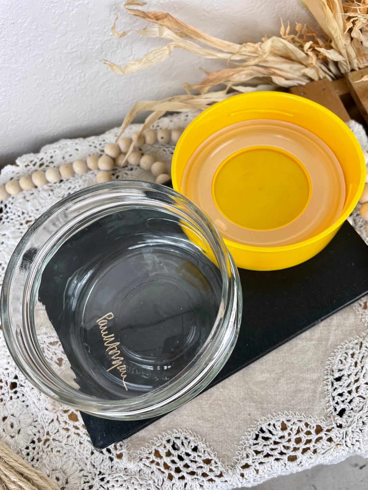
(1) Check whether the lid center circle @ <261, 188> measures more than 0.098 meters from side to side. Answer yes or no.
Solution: no
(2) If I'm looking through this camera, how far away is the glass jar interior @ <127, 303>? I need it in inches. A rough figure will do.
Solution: 15
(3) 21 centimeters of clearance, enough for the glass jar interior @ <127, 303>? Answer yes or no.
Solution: yes
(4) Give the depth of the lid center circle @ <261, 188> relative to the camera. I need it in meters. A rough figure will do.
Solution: 0.40
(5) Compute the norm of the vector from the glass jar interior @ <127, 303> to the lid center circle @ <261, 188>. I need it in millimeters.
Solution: 109
